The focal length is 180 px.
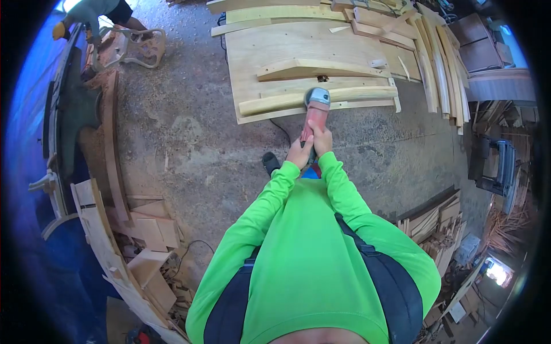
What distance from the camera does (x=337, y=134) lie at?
141.7cm

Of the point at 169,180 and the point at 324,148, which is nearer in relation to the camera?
the point at 324,148

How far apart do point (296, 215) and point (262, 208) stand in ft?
0.340

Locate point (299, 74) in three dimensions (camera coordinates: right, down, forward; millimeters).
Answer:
(94, -342, 591)

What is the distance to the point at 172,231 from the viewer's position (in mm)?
1420

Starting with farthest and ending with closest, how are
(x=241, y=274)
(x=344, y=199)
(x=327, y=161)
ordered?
(x=327, y=161) > (x=344, y=199) > (x=241, y=274)

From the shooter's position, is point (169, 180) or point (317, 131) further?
point (169, 180)

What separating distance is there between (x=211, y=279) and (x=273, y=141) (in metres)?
1.254

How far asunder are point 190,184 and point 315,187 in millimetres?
1282

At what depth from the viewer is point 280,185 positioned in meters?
0.469

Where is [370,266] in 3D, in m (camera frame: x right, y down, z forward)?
(0.135, 0.142, 0.191)

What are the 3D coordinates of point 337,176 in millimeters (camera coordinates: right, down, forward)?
(170, 27, 458)

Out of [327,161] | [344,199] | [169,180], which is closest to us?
[344,199]

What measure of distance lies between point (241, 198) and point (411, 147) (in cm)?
175.5

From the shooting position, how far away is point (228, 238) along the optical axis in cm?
38.5

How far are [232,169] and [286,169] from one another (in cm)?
104.5

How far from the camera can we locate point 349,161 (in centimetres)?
143.5

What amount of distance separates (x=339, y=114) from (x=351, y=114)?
0.370 feet

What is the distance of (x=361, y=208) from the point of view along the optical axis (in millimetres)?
407

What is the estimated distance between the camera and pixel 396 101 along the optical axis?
2.035 feet

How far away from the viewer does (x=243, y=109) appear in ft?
1.957

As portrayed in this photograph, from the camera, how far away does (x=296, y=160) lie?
0.490 metres

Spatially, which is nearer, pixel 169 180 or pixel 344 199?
pixel 344 199
